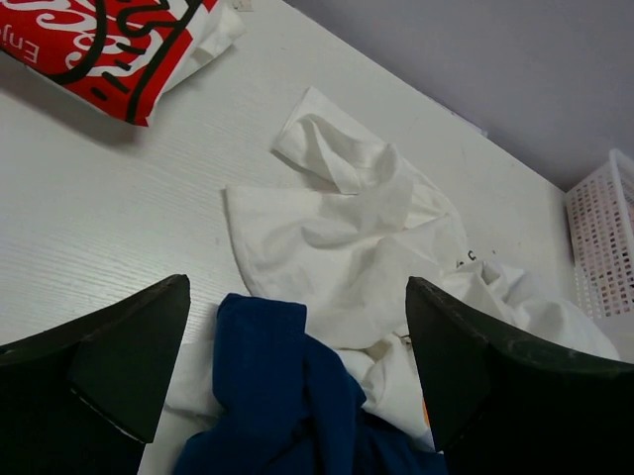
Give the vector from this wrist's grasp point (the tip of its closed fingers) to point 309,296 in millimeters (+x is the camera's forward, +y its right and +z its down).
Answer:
(228, 5, 37)

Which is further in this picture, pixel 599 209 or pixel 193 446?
pixel 599 209

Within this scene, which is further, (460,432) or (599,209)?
(599,209)

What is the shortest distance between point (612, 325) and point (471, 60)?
442 millimetres

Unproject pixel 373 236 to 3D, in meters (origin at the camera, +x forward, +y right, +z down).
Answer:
(0.419, 0.069, -0.006)

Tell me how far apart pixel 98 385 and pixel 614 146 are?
2.728ft

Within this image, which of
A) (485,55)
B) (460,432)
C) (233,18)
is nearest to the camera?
(460,432)

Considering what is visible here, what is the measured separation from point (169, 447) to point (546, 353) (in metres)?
0.281

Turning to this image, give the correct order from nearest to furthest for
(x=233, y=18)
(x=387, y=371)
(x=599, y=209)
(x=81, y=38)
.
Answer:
1. (x=81, y=38)
2. (x=387, y=371)
3. (x=233, y=18)
4. (x=599, y=209)

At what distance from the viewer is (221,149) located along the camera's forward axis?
38.2cm

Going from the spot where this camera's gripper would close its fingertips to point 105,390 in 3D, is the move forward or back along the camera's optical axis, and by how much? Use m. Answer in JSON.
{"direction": "back", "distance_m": 0.059}

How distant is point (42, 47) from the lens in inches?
10.42

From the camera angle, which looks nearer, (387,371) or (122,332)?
(122,332)

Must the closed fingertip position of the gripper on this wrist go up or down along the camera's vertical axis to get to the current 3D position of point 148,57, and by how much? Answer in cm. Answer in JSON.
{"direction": "up", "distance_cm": 15.7}

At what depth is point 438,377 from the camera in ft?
0.364

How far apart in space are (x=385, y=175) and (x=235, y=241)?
16.6 centimetres

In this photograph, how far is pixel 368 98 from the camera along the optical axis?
525 millimetres

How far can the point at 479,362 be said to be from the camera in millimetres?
83

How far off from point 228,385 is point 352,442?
0.103 metres

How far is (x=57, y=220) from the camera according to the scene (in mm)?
290

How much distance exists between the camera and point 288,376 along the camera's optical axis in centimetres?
28.0

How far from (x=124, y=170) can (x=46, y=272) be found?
0.335 feet

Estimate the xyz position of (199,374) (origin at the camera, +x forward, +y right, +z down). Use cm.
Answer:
(30.4, -8.6, 10.4)

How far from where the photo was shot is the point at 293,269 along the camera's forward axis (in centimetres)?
37.8

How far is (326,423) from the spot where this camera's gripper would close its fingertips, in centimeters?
16.9

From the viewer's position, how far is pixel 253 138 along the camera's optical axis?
0.405 meters

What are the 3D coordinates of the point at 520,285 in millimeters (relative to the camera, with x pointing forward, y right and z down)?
(422, 231, 48)
